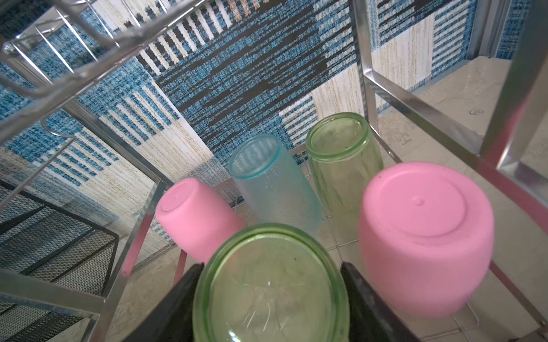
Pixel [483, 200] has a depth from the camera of 9.6 cm.
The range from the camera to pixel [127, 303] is 36.3 cm.
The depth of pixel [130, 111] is 28.7 cm.
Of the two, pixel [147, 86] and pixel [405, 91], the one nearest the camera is pixel [405, 91].
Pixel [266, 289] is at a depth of 7.7 cm.
